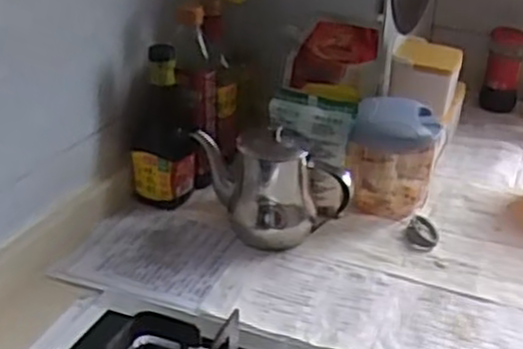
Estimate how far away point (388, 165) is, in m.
0.95
